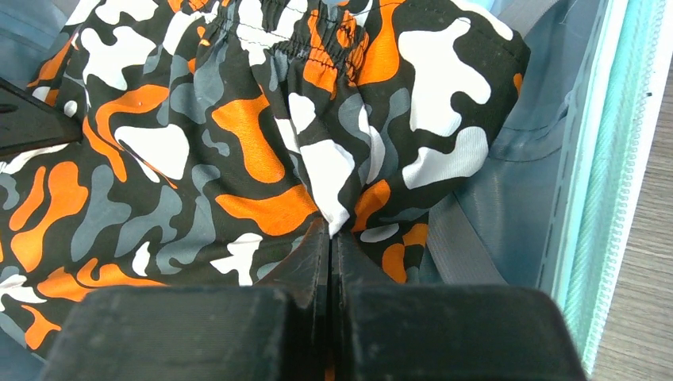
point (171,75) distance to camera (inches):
6.7
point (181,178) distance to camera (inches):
6.4
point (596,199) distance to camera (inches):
3.5
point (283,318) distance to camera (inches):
1.4
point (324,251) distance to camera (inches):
4.2
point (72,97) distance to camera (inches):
8.2
